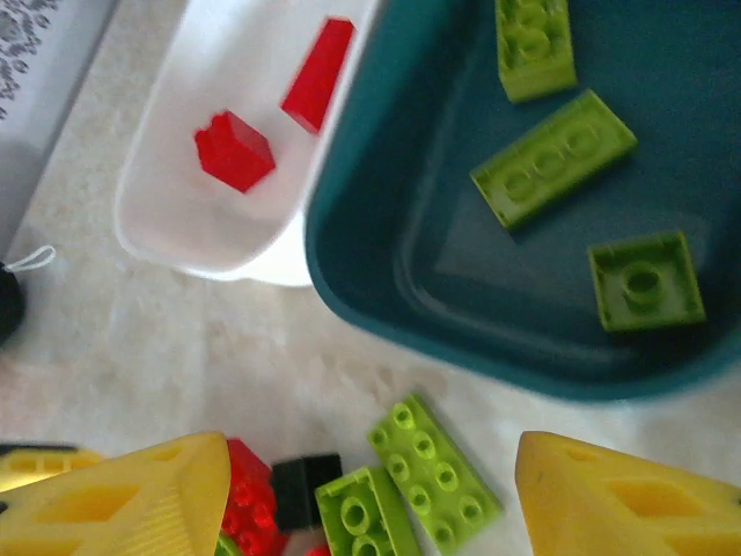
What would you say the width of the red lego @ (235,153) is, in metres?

It measures about 0.048 m.

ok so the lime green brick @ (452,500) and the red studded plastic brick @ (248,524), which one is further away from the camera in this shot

The farther one is the red studded plastic brick.

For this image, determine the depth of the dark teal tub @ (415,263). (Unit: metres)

0.237 m, roughly.

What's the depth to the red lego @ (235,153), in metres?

About 0.287 m.

